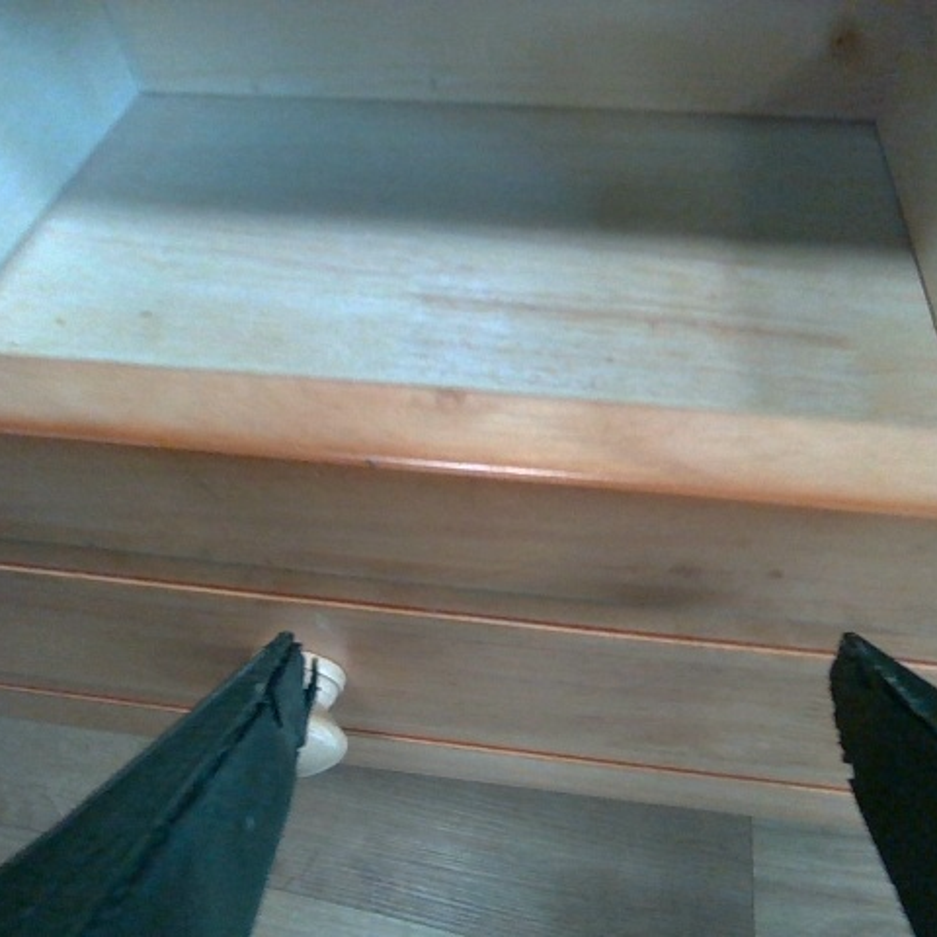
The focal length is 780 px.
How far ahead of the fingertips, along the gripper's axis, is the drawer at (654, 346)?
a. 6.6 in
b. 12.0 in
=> a
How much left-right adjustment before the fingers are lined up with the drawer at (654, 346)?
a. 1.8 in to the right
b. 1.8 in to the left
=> a
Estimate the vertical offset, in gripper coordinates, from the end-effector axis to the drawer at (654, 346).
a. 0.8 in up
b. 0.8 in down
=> b
